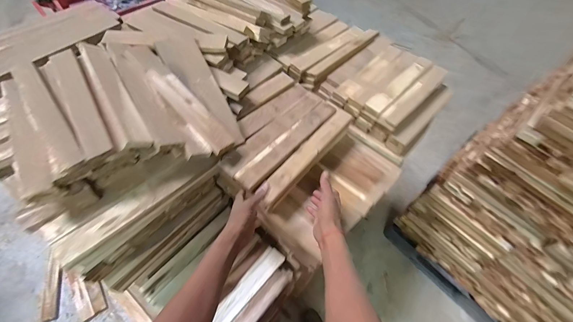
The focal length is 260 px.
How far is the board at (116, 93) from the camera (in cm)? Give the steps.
Edges: (83, 42), (136, 148)
Actual size ≈ 28.0 cm
Apparent size = √((136 − 83)² + (148 − 42)²) = 119 px
Depth = focal length × actual size / apparent size = 260 × 28.0 / 119 = 61.2 cm
